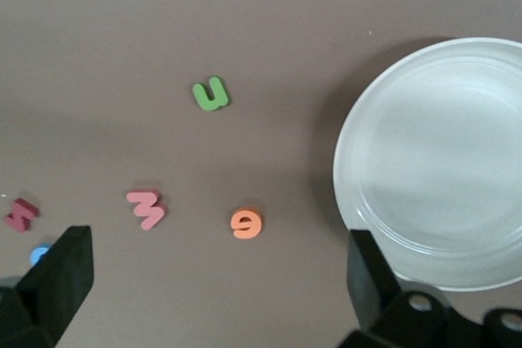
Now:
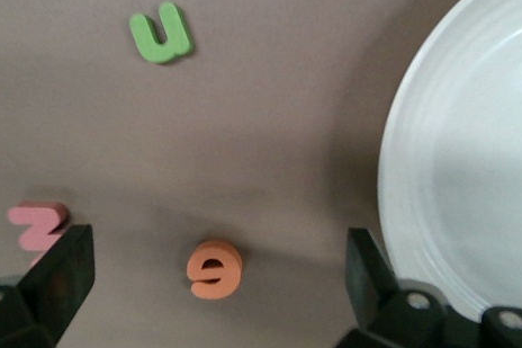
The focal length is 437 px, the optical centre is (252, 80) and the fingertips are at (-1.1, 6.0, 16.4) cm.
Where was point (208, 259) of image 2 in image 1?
[242, 217]
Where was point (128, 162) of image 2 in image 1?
[194, 165]
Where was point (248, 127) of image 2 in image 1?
[261, 146]
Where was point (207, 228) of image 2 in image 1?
[242, 199]
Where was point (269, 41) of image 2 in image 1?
[272, 96]
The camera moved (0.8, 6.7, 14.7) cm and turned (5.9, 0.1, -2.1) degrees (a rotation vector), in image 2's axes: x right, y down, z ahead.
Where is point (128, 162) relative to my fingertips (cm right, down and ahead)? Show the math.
Match in image 1: (194, 165)
Lens distortion: small
Corrected for the turn = (194, 165) rotated by (-5.9, -0.1, 2.1) degrees = (188, 211)
Shift in x = 188 - 128 = 60 px
Pixels from centre = 188 - 252 = -64 px
Depth = (focal length * move right - pixels from centre * move ahead) / shift = (437 * 0.8 - (-64) * 14.7) / 60 = (349.6 - (-940.8)) / 60 = 1290.4 / 60 = 21.5 cm
Right of the camera = (x - centre x) * depth / focal length = (128 - 252) * 21.5 / 437 = -6.1 cm
Down from the camera = (y - centre y) * depth / focal length = (162 - 80) * 21.5 / 437 = 4.0 cm
From the fingertips = (right, down, depth) - fingertips = (-6.1, 4.0, 21.5) - (-1.1, 6.0, 16.4) = (-5.0, -2.0, 5.1) cm
Between the fingers? no
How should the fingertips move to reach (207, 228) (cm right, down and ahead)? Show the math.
Match in image 1: (242, 199)
Lens distortion: small, but there's too little parallax to triangulate reliably
Depth by eye ~ 20.9 cm
Right of the camera = (x - centre x) * depth / focal length = (207 - 252) * 20.9 / 437 = -2.2 cm
Down from the camera = (y - centre y) * depth / focal length = (228 - 80) * 20.9 / 437 = 7.1 cm
From the fingertips = (right, down, depth) - fingertips = (-2.2, 7.1, 20.9) - (-1.1, 6.0, 16.4) = (-1.1, 1.1, 4.5) cm
Between the fingers? no
